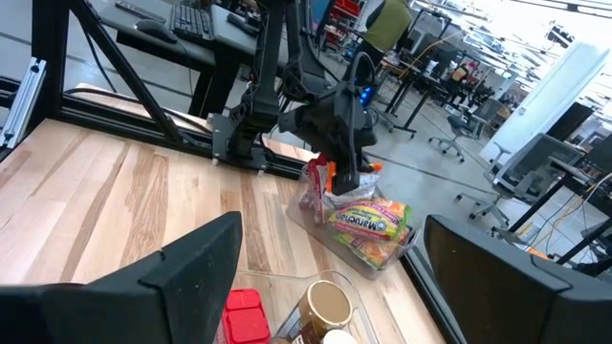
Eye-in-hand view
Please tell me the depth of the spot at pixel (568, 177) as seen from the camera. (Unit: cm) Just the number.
293.9
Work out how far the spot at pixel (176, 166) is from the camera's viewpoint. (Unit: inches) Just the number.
24.4
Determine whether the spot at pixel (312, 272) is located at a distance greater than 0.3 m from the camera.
Yep
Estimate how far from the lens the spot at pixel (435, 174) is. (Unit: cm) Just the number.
424.7
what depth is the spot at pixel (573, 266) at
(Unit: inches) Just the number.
111.6
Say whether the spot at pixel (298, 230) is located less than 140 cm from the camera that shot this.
Yep
